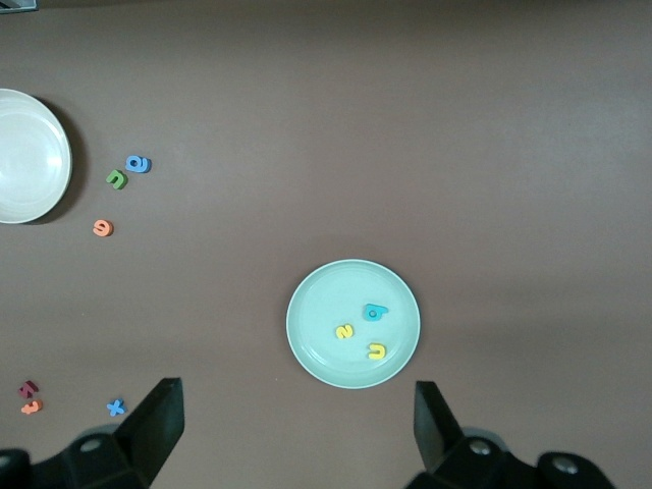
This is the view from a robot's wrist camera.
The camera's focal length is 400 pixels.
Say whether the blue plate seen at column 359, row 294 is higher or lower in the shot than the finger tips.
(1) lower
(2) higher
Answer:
2
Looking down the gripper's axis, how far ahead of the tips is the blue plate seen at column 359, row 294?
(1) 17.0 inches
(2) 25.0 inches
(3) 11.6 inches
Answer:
1
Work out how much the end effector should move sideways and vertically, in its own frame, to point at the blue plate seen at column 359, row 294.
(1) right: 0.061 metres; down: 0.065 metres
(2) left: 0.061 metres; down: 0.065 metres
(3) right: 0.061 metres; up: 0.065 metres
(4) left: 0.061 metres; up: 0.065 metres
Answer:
1
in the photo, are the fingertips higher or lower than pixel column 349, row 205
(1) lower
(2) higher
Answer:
1
